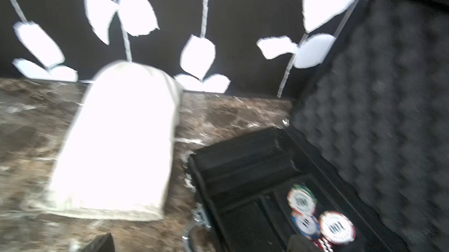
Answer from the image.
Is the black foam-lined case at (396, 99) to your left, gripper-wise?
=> nope
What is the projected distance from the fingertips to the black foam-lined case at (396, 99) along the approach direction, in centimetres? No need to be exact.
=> About 15cm along the axis.
